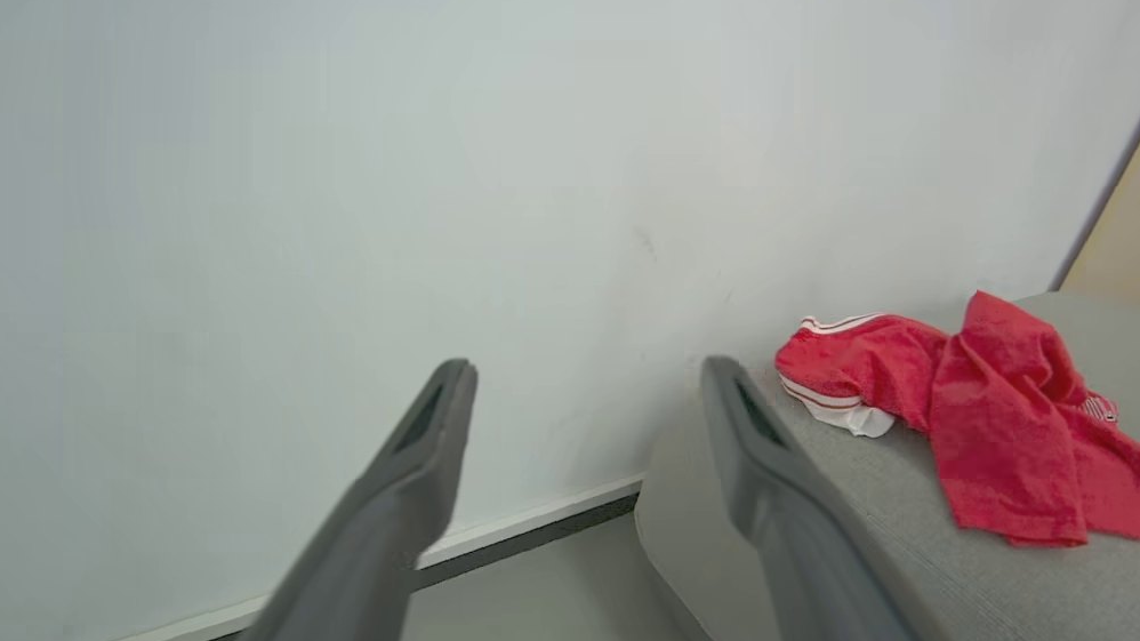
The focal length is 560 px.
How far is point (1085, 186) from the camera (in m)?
1.206
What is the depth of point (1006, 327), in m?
0.448
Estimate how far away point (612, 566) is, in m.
0.750
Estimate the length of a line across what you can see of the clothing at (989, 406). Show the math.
Physical size ≈ 14.6 cm
Endpoints: (938, 475), (1051, 325)
Size in the image = √((1051 − 938)² + (475 − 325)²) = 188 px
